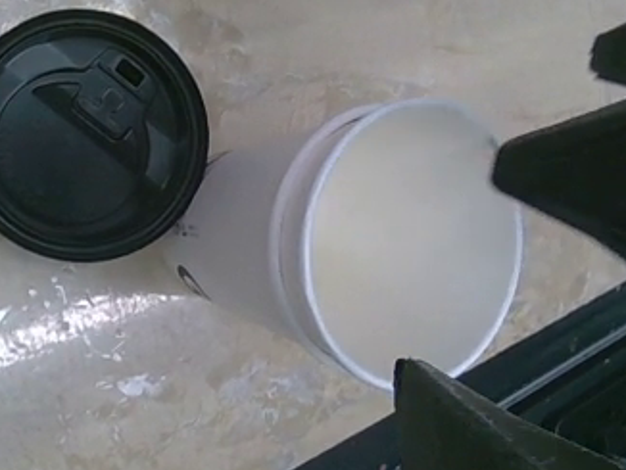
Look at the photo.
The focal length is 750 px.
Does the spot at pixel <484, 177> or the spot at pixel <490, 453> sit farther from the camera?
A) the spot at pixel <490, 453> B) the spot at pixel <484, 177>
B
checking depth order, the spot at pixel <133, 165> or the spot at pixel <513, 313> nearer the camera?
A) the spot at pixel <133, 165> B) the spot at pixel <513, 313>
A
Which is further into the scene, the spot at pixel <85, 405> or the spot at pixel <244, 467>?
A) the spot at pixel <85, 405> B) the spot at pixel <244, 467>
B
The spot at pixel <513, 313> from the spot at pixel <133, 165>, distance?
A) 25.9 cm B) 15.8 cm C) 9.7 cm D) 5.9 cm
A
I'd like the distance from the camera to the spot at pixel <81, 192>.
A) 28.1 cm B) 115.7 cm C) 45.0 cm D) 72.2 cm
A
